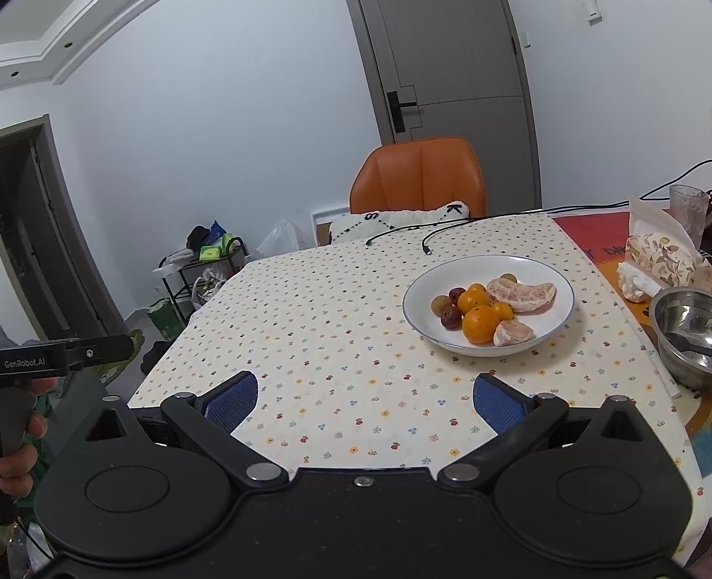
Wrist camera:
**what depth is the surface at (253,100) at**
166.2 cm.

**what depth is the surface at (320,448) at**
28.1 cm.

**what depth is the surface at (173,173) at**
191.1 cm.

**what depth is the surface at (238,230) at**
206.1 cm.

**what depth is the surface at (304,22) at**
141.2 cm.

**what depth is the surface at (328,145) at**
175.7 cm.

